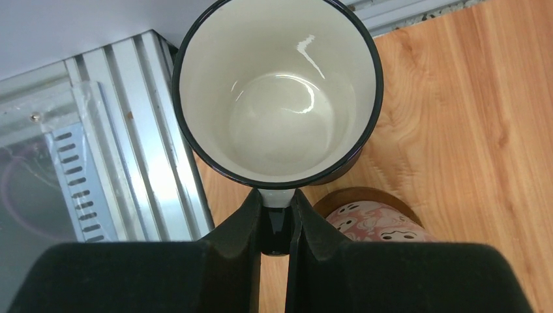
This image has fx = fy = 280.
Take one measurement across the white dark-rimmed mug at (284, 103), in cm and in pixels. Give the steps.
Physical size ≈ 8.4 cm
Opposite edges: (173, 103), (381, 103)
Apparent size = 381 − 173 = 208 px
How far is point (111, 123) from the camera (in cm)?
25.7
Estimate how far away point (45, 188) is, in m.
0.265
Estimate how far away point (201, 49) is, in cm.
12.2
